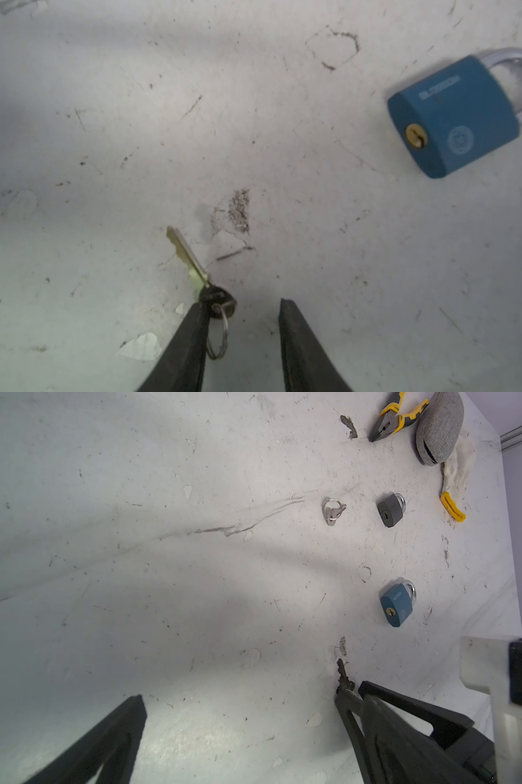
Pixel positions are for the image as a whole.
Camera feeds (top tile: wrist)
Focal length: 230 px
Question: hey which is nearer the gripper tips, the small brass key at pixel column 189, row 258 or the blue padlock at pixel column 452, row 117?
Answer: small brass key

